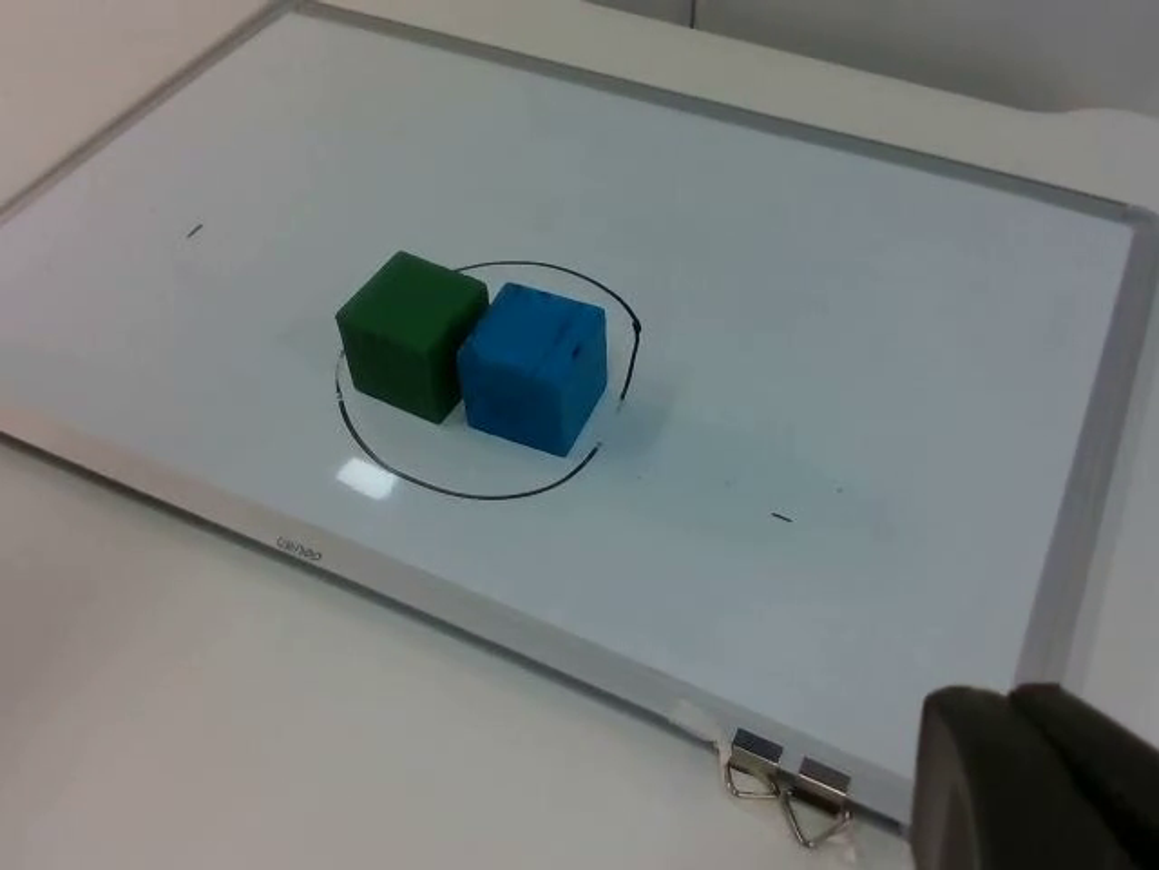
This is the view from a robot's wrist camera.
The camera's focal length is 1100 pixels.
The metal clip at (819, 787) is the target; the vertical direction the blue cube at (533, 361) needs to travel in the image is down.
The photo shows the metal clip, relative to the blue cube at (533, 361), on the right.
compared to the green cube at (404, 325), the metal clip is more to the right in this shot.
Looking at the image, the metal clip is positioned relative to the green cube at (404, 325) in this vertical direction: down.
